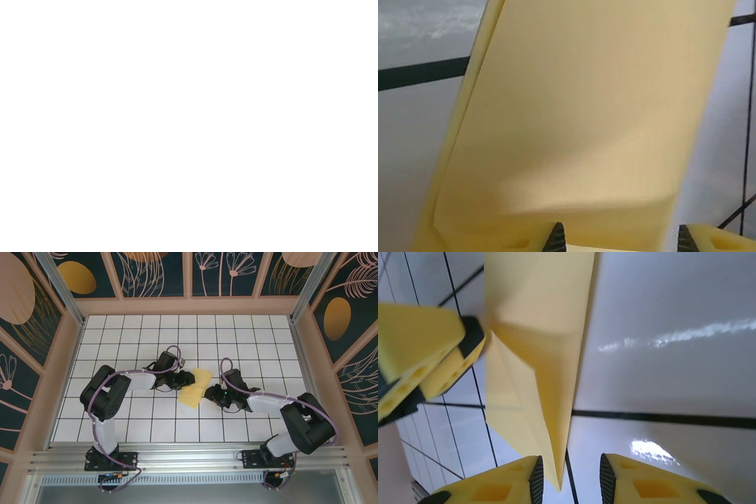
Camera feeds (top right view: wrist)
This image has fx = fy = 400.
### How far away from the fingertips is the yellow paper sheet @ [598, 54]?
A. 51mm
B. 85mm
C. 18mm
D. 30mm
A

